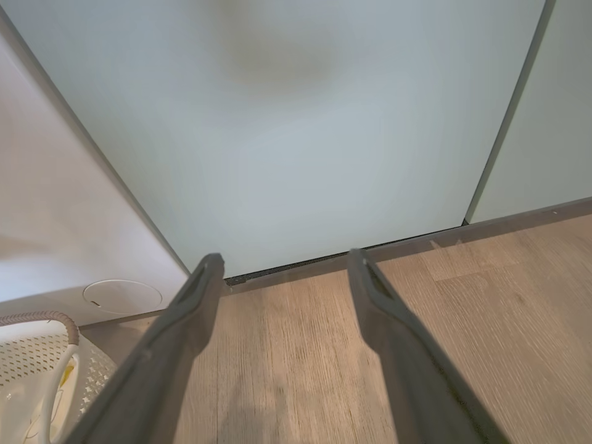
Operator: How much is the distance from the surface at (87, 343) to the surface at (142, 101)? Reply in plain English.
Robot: Straight line: 335 mm.
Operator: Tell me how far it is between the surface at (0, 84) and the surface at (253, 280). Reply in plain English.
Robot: Roughly 427 mm in a straight line.
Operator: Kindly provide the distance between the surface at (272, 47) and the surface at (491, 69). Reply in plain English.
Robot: They're about 211 mm apart.
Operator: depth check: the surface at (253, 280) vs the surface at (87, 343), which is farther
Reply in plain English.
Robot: That would be the surface at (253, 280).
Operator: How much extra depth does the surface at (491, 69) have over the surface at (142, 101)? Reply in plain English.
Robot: About 39 mm.
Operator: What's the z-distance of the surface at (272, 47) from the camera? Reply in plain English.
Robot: That's 237 mm.
